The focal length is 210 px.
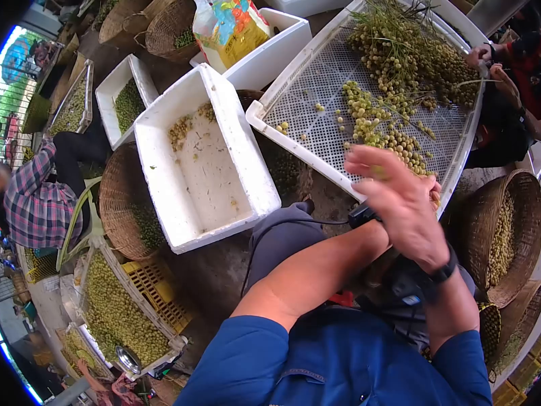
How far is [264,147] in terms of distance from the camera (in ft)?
2.658

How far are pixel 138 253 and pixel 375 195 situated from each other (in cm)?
95.9

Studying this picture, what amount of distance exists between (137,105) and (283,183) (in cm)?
88.0

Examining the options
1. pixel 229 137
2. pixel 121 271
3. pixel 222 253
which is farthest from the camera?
pixel 222 253

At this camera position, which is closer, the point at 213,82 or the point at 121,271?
the point at 213,82

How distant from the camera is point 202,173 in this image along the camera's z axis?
0.646 m

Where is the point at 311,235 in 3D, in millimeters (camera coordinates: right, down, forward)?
(68, 53, 336)

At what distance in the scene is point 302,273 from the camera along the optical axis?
27.3cm

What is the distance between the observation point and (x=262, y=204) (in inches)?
17.89

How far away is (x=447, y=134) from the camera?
1.476 ft

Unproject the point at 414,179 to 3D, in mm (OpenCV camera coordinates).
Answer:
(152, -24, 180)

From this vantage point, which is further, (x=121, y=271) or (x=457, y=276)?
(x=121, y=271)

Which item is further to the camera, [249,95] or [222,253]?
[222,253]

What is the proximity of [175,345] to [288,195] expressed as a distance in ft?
2.388

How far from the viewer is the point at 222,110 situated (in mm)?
437

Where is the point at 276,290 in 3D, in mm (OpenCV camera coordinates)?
(7, 119, 265)

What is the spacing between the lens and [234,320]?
0.233m

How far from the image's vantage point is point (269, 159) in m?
0.800

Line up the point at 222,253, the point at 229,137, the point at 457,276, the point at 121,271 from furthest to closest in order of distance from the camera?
the point at 222,253
the point at 121,271
the point at 229,137
the point at 457,276

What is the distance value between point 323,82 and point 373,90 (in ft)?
0.503

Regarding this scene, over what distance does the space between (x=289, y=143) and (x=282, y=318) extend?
389 millimetres

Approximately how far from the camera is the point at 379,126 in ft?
1.601

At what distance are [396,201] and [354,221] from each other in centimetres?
15.4
